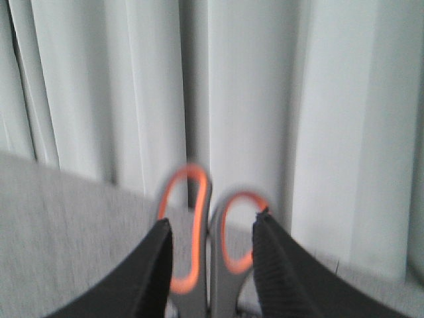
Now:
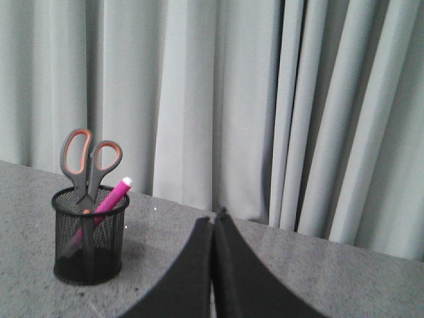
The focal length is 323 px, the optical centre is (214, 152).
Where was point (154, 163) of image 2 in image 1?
[292, 187]
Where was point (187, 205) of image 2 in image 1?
[360, 267]
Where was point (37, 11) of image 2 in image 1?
out of view
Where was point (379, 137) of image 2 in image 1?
out of view
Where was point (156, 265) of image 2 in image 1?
out of view
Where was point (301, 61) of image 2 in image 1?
out of view
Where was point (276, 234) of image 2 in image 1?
out of view
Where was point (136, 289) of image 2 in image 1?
out of view
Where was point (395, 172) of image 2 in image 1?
out of view
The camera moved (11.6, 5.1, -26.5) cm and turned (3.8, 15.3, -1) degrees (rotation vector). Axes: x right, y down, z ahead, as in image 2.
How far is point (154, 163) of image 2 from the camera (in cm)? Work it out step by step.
In image 1: (292, 187)
Lens distortion: small
Corrected for the turn = (292, 187) rotated by (-3.8, -15.3, 1) degrees = (204, 208)
Shift in x = 204 - 154 = 50 px
Pixels from centre = 204 - 214 = -10 px
Depth = (focal length · move right - pixels from centre · move ahead) / shift = (323 · 11.6 - (-10) · (-26.5)) / 50 = (3746.8 - 265) / 50 = 3481.8 / 50 = 69.6 cm
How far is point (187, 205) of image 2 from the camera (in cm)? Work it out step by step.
In image 1: (360, 267)
Lens distortion: small
Corrected for the turn = (360, 267) rotated by (-3.8, -15.3, 1) degrees = (266, 283)
Shift in x = 266 - 187 = 79 px
Pixels from centre = 266 - 214 = 52 px
Depth = (focal length · move right - pixels from centre · move ahead) / shift = (323 · 11.6 - 52 · (-26.5)) / 79 = (3746.8 - (-1378)) / 79 = 5124.8 / 79 = 64.9 cm
